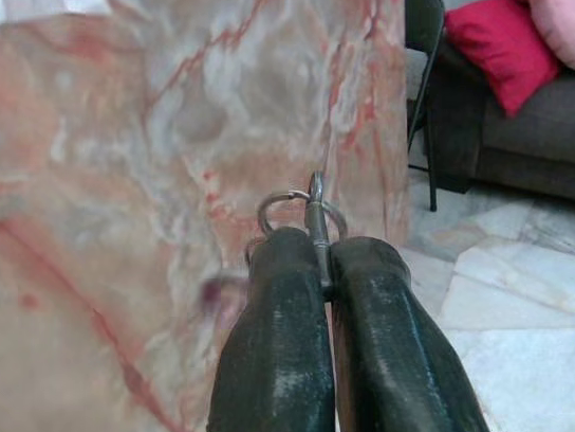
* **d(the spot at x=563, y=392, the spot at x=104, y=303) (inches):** 37.3
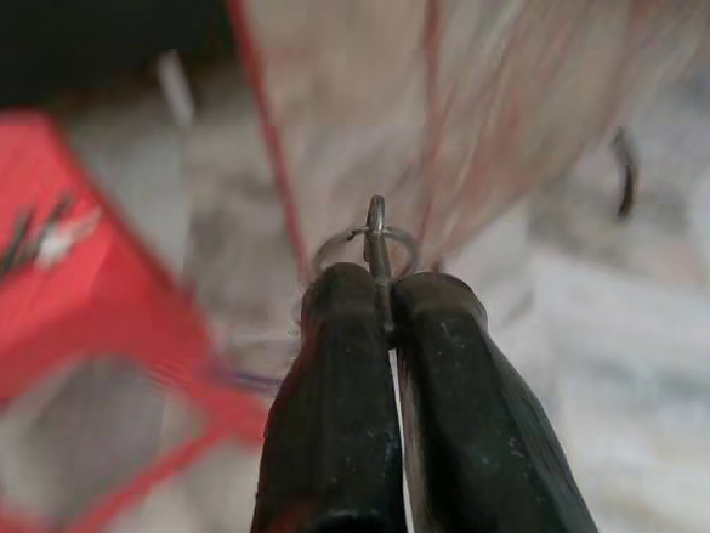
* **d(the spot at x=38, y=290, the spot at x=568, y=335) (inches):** 29.3
